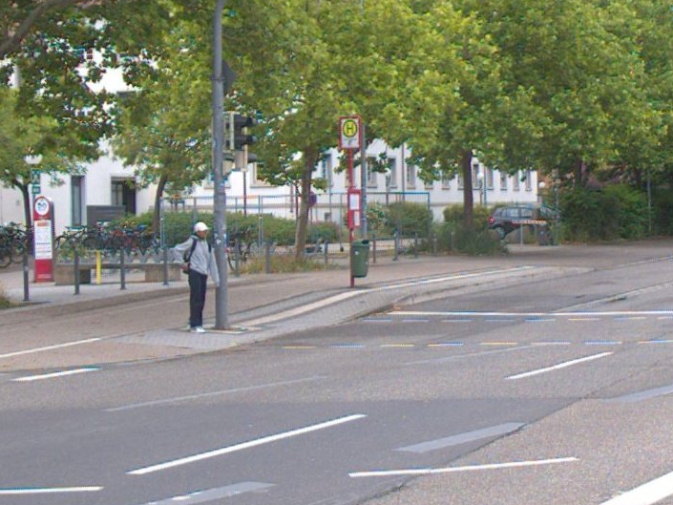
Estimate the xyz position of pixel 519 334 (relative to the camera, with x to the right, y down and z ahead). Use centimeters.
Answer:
(262, 112, 2195)

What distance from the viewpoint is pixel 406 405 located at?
520 inches

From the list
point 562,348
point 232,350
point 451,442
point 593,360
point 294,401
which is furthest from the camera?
point 232,350

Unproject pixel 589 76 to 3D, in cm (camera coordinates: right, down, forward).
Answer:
(851, -562, 5129)

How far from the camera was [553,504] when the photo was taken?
27.7 ft

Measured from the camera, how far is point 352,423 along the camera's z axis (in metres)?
12.3

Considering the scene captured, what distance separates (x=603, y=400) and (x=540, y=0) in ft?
127

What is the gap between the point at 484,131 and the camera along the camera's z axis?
46831mm

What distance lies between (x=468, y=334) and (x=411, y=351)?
2.99 meters

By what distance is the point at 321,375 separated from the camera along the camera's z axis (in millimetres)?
16762

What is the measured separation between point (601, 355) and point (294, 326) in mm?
8635

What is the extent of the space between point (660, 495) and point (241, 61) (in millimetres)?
22128

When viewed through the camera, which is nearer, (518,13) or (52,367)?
(52,367)

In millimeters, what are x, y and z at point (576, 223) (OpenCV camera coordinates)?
(9887, -1116, 63166)

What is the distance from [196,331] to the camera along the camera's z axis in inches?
941

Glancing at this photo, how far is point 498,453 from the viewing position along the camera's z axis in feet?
34.0

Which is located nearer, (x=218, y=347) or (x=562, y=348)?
(x=562, y=348)

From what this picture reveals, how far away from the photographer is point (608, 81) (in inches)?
2004

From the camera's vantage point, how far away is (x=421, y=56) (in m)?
38.1

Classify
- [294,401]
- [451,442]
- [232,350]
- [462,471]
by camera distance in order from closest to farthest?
1. [462,471]
2. [451,442]
3. [294,401]
4. [232,350]

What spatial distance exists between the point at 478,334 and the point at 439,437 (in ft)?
37.2

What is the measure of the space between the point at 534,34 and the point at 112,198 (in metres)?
32.3

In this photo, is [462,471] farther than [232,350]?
No
